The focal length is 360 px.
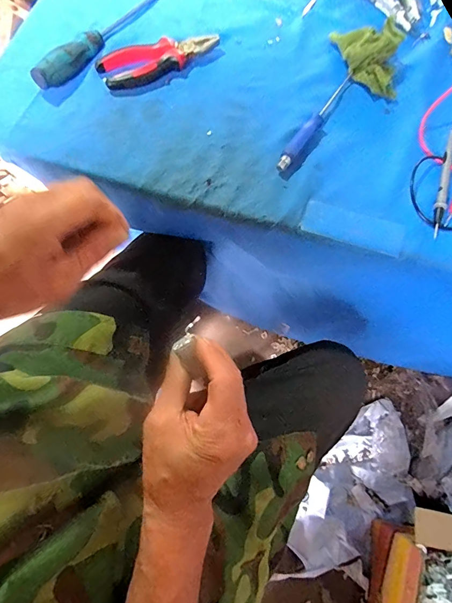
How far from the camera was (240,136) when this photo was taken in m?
0.452

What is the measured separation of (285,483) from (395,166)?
404mm

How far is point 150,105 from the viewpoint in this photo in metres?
0.458

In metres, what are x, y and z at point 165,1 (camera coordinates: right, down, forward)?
(-0.087, -0.434, 0.522)

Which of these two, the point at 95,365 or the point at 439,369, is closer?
the point at 95,365

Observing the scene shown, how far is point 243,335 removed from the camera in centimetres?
101.9

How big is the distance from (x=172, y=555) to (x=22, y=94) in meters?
0.525

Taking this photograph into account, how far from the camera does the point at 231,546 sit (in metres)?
0.382

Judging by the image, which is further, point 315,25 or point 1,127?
point 315,25

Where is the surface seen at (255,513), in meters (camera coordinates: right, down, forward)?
(0.032, 0.234, 0.399)

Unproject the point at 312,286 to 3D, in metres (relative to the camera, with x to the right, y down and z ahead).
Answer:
(0.147, -0.025, 0.616)

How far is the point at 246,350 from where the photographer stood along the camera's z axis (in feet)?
3.343

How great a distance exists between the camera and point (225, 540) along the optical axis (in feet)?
1.246

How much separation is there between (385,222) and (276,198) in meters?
0.129

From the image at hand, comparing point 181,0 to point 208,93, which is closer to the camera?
point 208,93

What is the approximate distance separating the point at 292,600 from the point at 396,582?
0.265 metres

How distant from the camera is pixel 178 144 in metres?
0.441

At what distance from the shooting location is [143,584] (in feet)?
0.872

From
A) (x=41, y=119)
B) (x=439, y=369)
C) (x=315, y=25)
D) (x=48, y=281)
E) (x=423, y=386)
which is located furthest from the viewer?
(x=423, y=386)

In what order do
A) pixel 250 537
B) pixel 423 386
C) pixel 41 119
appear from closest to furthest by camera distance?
pixel 250 537 < pixel 41 119 < pixel 423 386

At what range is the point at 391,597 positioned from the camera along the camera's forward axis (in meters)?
0.687

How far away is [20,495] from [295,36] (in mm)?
611

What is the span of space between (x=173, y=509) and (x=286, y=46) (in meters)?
0.572
